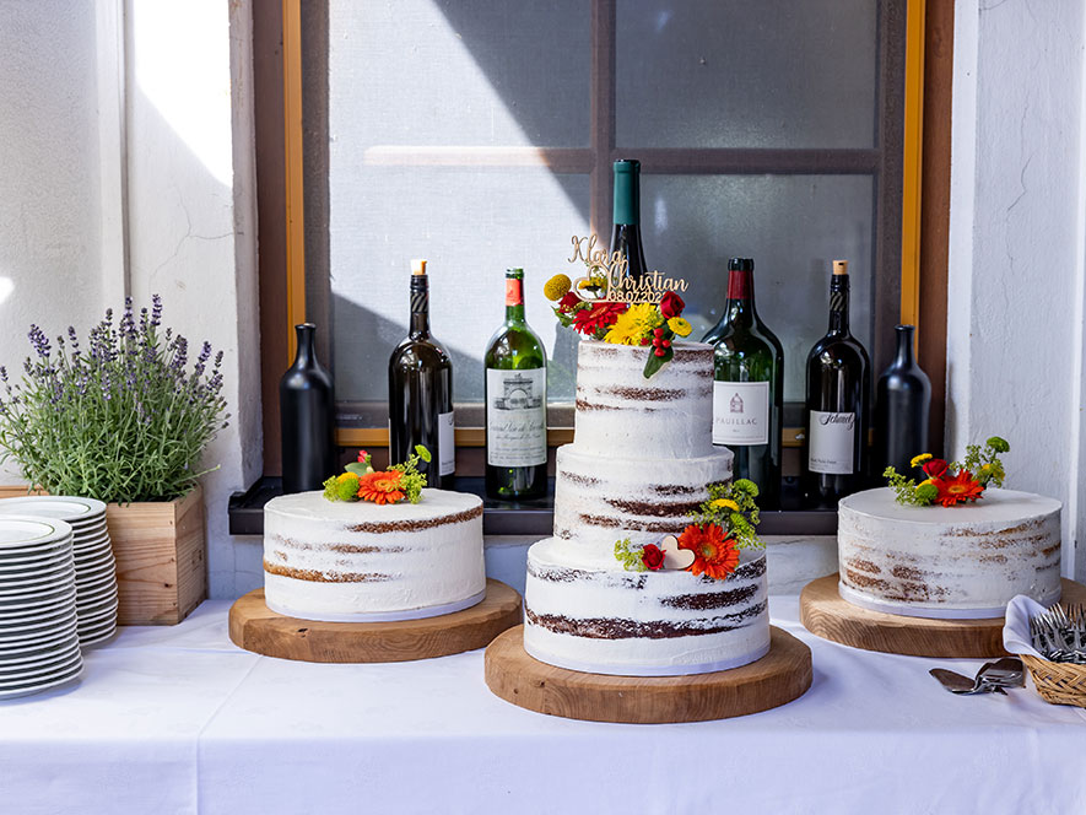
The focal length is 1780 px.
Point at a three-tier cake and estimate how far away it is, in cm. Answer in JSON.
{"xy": [637, 509], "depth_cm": 218.1}
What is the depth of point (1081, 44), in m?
2.692
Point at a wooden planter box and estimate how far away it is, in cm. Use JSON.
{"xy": [158, 559], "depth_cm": 253.9}
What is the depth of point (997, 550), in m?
2.369
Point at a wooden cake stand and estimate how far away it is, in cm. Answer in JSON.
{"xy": [648, 690], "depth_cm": 212.3}
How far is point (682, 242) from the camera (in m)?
2.870
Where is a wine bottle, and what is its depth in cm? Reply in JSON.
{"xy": [747, 387], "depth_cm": 264.0}
